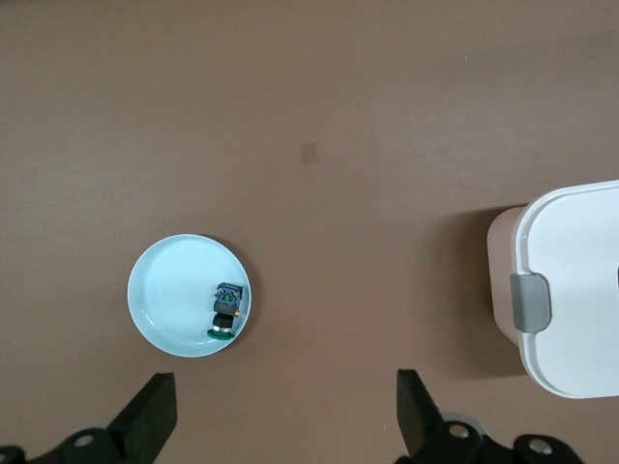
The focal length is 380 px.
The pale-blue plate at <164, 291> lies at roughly 56.8 centimetres from the camera.
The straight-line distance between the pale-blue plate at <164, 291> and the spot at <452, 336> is 44.0 centimetres.
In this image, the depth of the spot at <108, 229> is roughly 56.7 centimetres.
